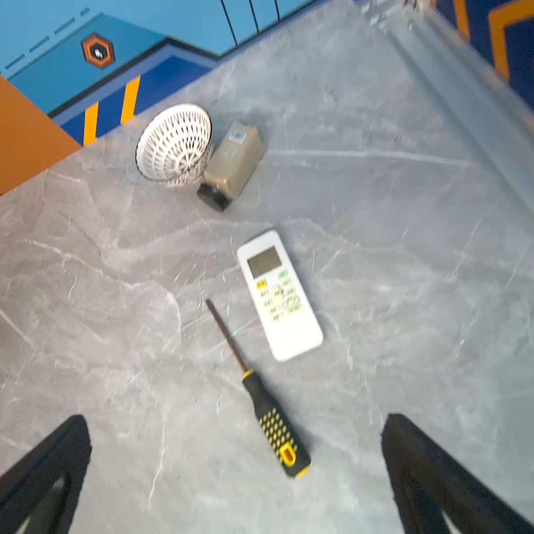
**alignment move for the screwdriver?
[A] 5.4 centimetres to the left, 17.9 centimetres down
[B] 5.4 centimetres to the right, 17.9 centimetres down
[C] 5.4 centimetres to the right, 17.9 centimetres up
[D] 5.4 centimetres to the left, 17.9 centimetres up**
B

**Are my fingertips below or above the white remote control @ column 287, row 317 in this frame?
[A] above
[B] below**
B

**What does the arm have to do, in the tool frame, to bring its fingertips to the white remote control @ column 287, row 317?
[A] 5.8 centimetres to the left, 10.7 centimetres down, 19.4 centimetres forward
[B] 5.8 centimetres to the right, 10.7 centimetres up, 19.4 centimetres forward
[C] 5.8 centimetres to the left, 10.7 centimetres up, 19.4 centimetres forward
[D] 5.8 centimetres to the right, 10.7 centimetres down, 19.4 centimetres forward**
D

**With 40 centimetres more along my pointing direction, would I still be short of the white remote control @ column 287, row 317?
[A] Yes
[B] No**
B

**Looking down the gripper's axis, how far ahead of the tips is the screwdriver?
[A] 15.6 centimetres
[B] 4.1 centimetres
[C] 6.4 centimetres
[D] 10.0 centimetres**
D

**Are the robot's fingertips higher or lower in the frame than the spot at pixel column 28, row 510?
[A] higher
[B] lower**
A

